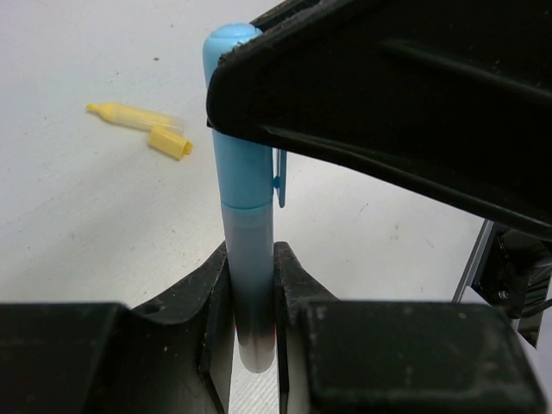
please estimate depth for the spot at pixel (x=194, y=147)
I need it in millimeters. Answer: Depth: 390 mm.
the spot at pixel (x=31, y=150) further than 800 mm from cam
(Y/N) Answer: N
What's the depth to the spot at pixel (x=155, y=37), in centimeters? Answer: I'd estimate 44.8 cm.
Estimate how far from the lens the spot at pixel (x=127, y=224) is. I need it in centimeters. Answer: Depth: 32.5 cm.
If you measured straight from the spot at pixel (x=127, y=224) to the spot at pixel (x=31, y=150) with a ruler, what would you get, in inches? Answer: About 4.7 in.
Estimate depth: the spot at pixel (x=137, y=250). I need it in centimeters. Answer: Depth: 31.8 cm.
